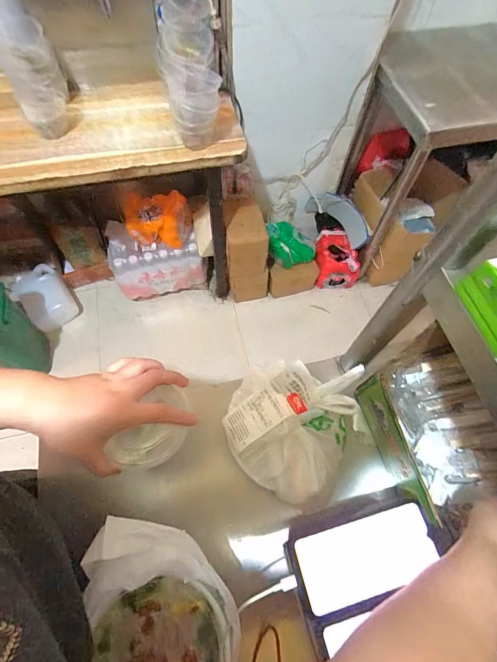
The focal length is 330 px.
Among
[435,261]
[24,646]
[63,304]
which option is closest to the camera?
[24,646]

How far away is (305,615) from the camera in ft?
1.14

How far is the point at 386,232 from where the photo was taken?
1.30m

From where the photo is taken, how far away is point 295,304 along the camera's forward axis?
1477mm

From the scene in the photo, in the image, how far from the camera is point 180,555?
0.36 m

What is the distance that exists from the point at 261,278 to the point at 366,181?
23.39 inches

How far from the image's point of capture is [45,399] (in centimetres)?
33.1

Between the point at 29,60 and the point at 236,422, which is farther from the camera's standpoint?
the point at 29,60

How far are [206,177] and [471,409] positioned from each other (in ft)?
3.69

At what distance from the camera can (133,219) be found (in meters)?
1.13

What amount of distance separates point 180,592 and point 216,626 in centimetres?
5.2

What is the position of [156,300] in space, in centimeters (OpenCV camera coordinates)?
(-39.7, -13.1, 144.6)

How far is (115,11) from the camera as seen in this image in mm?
741

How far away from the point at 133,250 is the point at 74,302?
0.34 m

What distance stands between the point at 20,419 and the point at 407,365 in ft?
1.51

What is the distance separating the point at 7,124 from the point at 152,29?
408 millimetres

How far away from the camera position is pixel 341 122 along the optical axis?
1044mm

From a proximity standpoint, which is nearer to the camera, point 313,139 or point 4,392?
point 4,392

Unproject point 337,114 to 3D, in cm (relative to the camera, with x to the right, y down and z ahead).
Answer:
(27.5, -67.3, 103.5)

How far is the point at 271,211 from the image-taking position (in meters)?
1.32

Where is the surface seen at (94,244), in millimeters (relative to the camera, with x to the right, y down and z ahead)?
(-588, -332, 1272)

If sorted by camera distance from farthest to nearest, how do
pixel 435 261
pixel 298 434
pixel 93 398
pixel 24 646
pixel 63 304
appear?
pixel 63 304 > pixel 298 434 > pixel 93 398 > pixel 435 261 > pixel 24 646

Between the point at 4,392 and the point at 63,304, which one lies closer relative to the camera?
the point at 4,392
